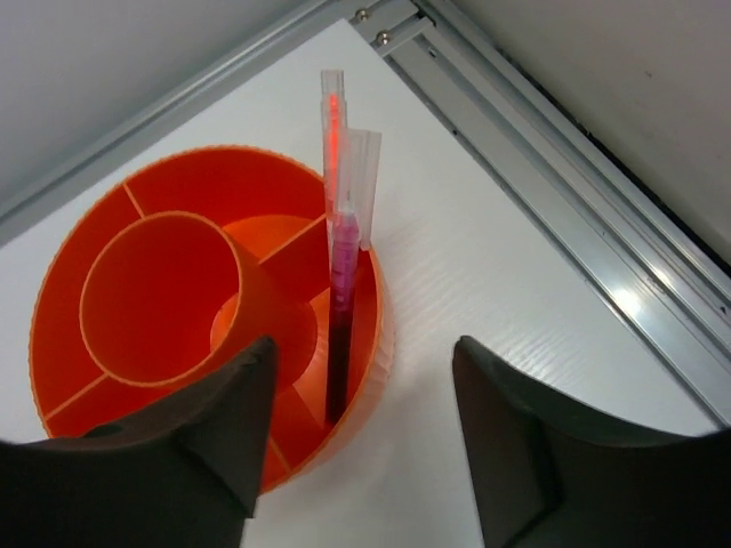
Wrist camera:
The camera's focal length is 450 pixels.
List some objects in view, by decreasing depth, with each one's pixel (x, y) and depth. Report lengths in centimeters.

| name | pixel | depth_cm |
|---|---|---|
| orange round organizer | [199, 255] | 18.6 |
| clear plastic tube | [364, 145] | 15.8 |

